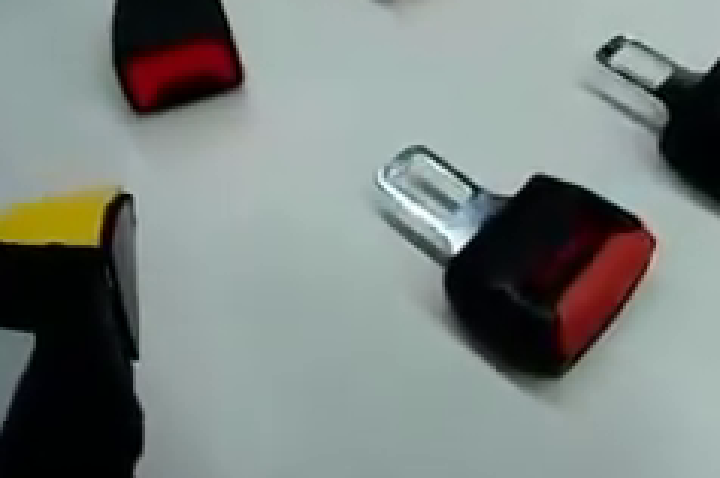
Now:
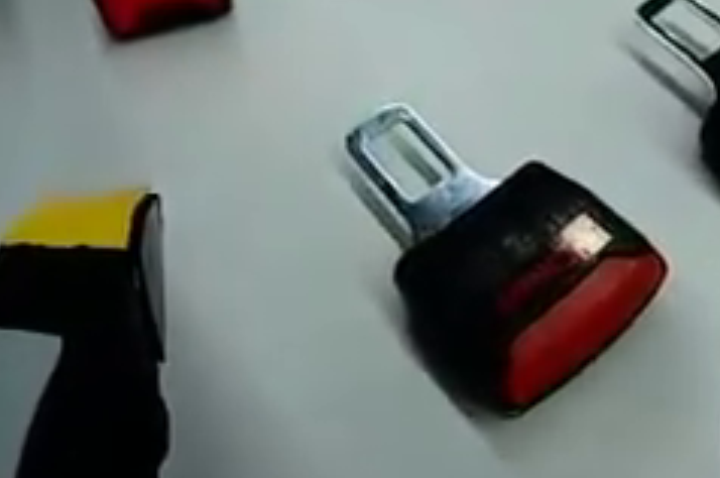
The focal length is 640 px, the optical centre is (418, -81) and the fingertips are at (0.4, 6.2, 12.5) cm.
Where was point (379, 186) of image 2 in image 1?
[411, 212]
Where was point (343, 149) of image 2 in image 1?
[374, 186]
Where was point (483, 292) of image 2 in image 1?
[512, 283]
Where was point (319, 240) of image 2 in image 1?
[363, 261]
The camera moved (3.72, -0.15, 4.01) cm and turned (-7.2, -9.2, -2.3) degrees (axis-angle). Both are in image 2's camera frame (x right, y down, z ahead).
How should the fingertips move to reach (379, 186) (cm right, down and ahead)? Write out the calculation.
In image 1: (411, 212)
Lens distortion: large, but it mostly cancels out here
Corrected for the turn = (411, 212) rotated by (7.2, 9.2, 2.3) degrees = (503, 123)
Shift in x = 503 - 379 = 124 px
Pixels from centre = 503 - 418 = 85 px
Depth = (focal length * move right - pixels from centre * move ahead) / shift = (640 * 3.72 - 85 * 4.01) / 124 = (2380.8 - 340.85) / 124 = 2039.95 / 124 = 16.5 cm
Right of the camera ~ -1.1 cm
Down from the camera ~ 7.3 cm
From the fingertips = (right, down, depth) - fingertips = (-1.1, 7.3, 16.5) - (0.4, 6.2, 12.5) = (-1.5, 1.1, 4.0) cm
If I closed now, would that point be between the fingertips? no
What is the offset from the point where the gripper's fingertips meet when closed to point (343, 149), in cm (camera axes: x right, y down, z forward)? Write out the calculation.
In image 1: (374, 186)
Lens distortion: large, but it mostly cancels out here
Corrected for the turn = (374, 186) rotated by (7.2, 9.2, 2.3) degrees = (468, 96)
Shift in x = 468 - 343 = 125 px
Pixels from centre = 468 - 418 = 50 px
Depth = (focal length * move right - pixels from centre * move ahead) / shift = (640 * 3.72 - 50 * 4.01) / 125 = (2380.8 - 200.5) / 125 = 2180.3 / 125 = 17.4 cm
Right of the camera ~ -2.2 cm
Down from the camera ~ 6.6 cm
From the fingertips = (right, down, depth) - fingertips = (-2.2, 6.6, 17.4) - (0.4, 6.2, 12.5) = (-2.6, 0.4, 4.9) cm
If I closed now, would that point be between the fingertips? no
